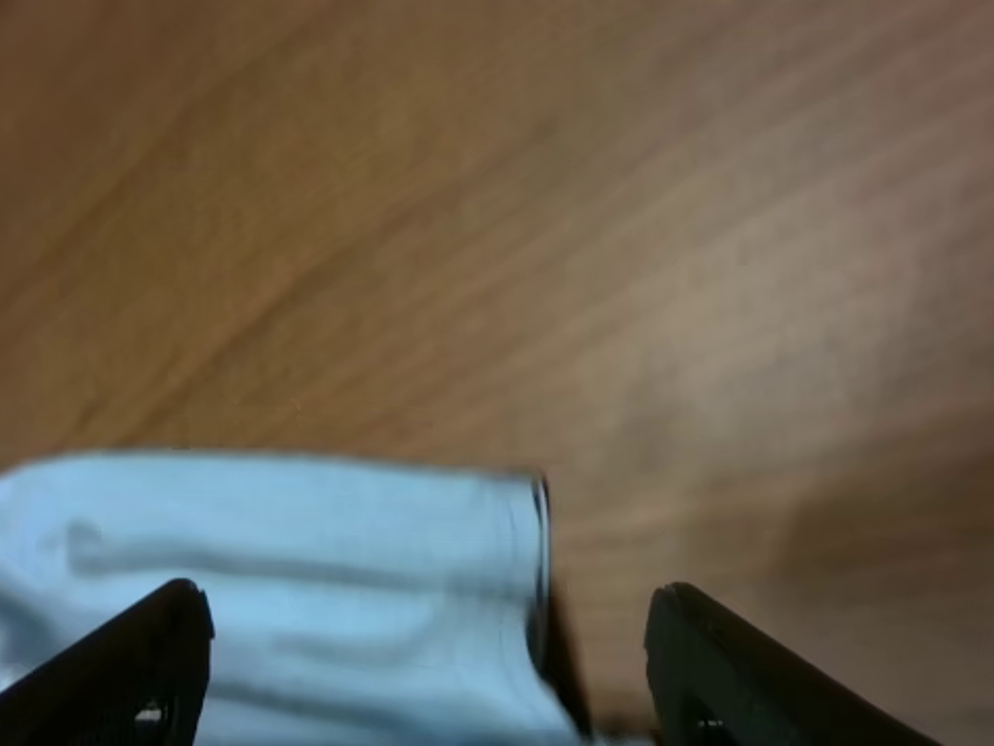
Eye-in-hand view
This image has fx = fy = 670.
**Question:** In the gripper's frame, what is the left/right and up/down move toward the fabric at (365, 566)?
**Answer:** 2.4 cm to the left, then 10.0 cm down

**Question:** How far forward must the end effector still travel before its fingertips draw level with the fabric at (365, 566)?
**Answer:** 12.7 cm

